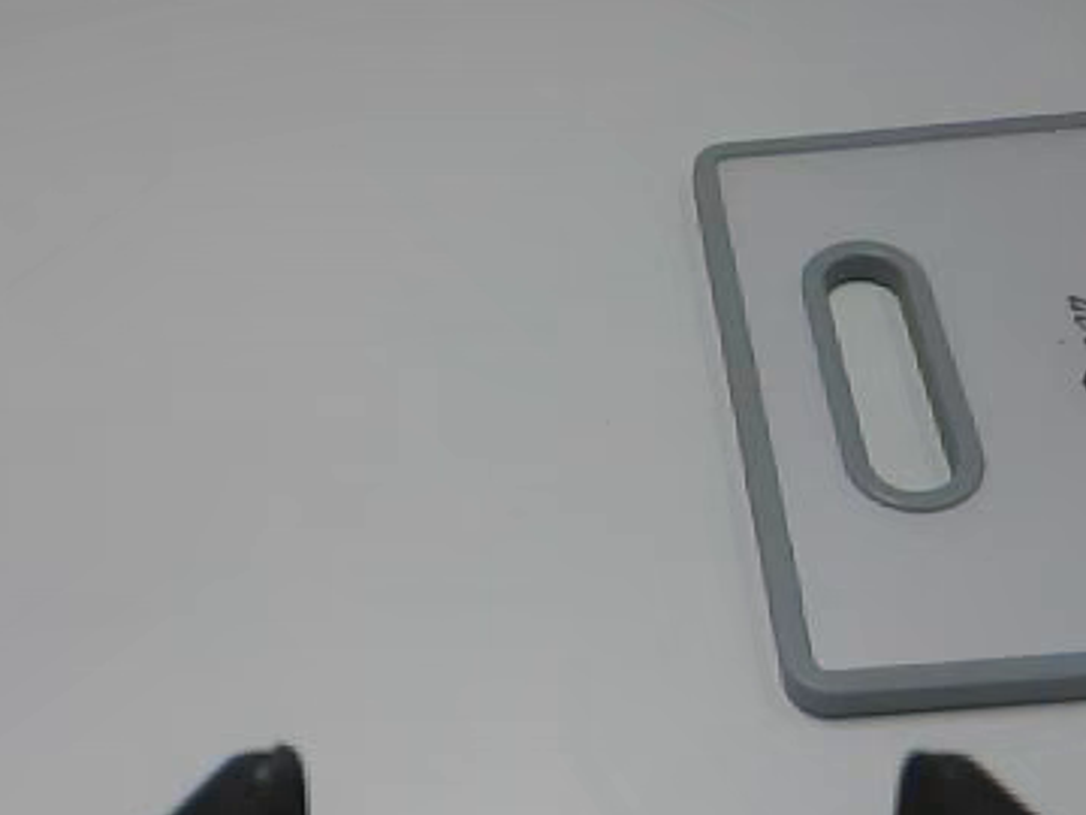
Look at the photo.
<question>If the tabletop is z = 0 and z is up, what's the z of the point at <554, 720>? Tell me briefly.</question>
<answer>It's 0 centimetres up.</answer>
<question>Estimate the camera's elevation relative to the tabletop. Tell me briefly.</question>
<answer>It's 34 centimetres up.</answer>
